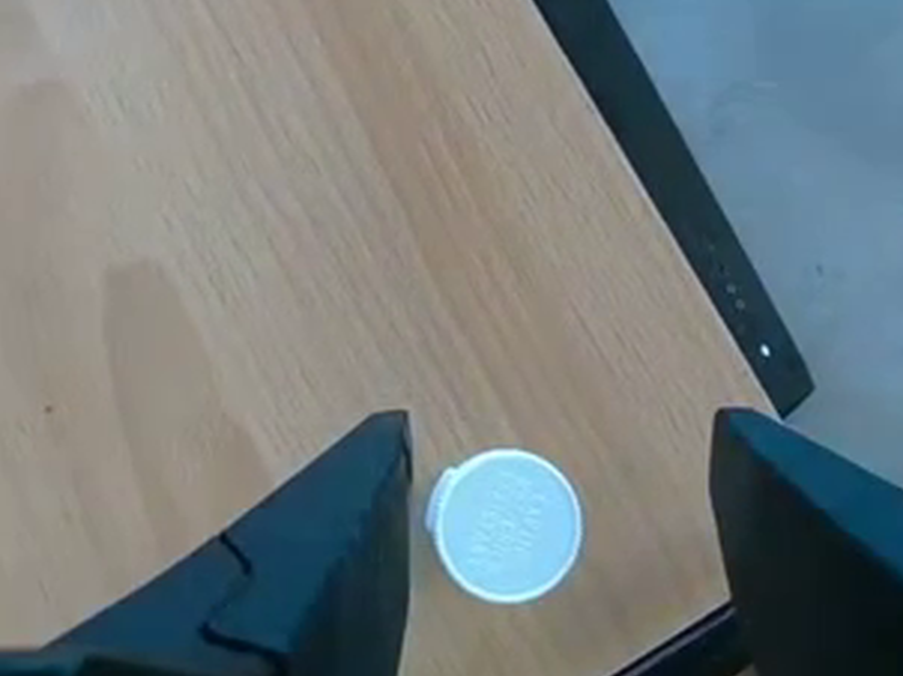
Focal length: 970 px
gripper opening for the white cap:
0.026 meters
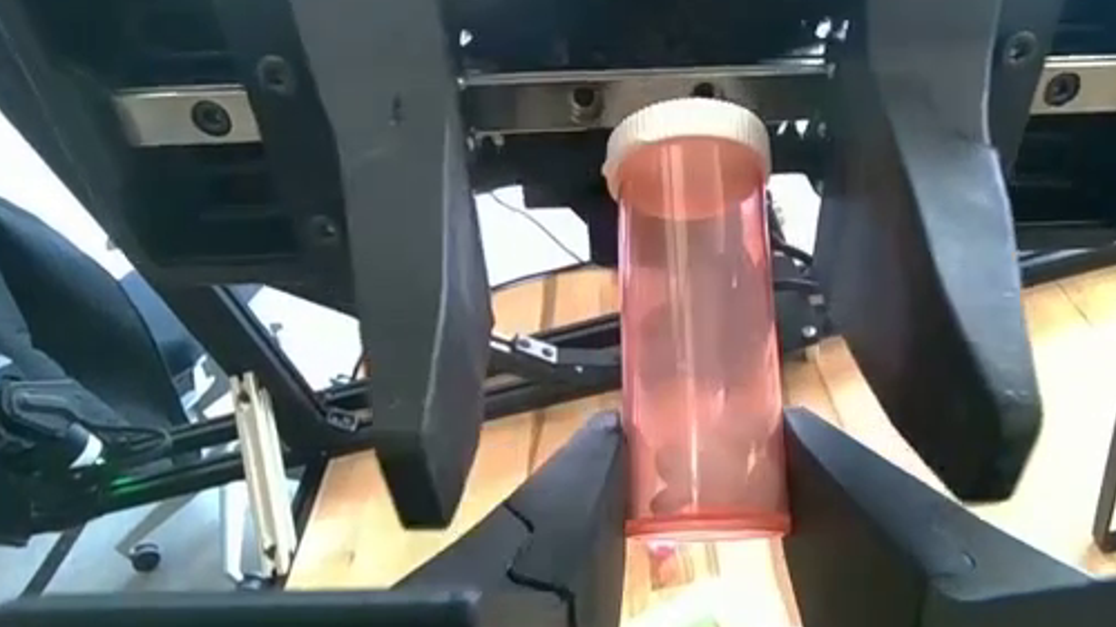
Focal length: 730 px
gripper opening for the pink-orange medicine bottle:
0.022 meters
